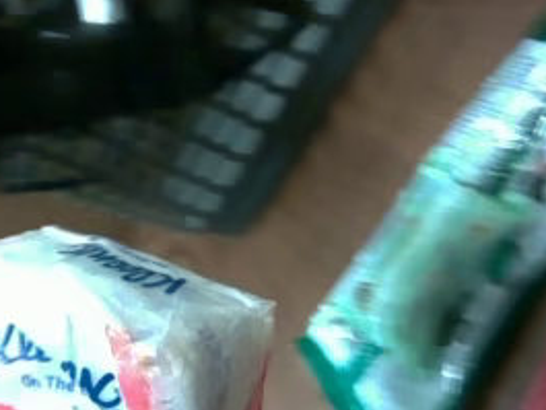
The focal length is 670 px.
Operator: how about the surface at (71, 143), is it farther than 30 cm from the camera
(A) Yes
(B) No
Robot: A
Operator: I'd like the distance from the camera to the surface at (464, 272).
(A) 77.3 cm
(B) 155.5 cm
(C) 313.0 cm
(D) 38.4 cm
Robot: D
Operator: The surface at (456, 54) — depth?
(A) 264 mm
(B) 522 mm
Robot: B
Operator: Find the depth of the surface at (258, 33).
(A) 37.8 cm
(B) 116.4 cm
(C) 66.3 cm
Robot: A
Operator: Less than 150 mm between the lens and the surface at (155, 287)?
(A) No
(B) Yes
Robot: B
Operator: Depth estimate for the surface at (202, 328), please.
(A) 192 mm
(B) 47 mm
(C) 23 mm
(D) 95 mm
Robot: D
